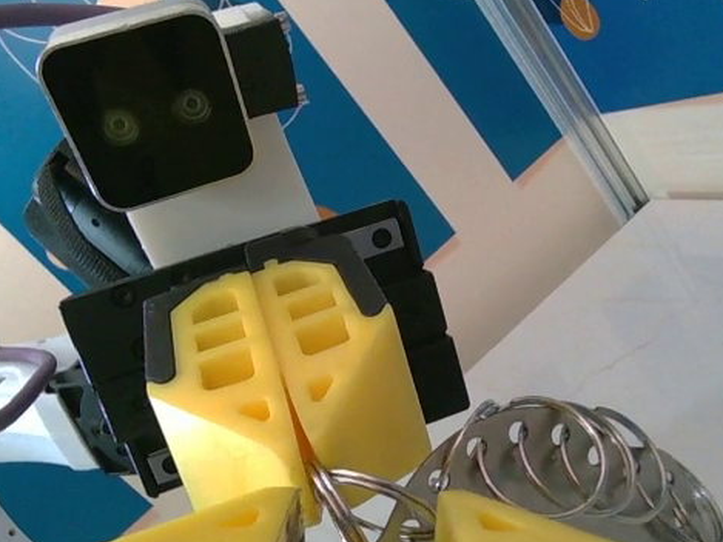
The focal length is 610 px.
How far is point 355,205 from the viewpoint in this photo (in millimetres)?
786

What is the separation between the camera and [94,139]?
0.144m

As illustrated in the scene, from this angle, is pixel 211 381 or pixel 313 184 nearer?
pixel 211 381

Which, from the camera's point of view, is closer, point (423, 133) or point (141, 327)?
point (141, 327)

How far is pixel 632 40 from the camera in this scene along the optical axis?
0.689 metres

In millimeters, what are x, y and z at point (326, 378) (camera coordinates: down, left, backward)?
(19, 6, -108)

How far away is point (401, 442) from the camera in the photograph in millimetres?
111

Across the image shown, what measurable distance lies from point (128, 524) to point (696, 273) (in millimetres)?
739

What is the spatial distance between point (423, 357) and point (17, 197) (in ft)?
2.153

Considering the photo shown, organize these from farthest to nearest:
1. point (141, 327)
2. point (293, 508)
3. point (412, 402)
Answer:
point (141, 327), point (412, 402), point (293, 508)

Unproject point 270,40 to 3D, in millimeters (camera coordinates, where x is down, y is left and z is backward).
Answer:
(-57, 22, -152)

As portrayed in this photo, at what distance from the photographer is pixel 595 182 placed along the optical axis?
0.876m

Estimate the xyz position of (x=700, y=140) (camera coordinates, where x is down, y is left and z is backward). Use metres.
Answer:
(-0.152, -0.396, -0.711)

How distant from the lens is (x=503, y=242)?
850 mm

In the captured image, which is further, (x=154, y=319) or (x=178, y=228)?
(x=178, y=228)

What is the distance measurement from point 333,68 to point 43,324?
46.4cm

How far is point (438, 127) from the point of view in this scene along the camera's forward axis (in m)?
0.804

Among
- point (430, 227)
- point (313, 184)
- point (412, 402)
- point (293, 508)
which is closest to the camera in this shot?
point (293, 508)

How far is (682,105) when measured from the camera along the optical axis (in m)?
0.696

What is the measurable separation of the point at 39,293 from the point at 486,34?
643mm

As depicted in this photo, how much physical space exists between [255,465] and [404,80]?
74.4 cm

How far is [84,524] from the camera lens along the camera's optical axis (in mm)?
742

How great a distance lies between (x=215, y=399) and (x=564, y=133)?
835 millimetres
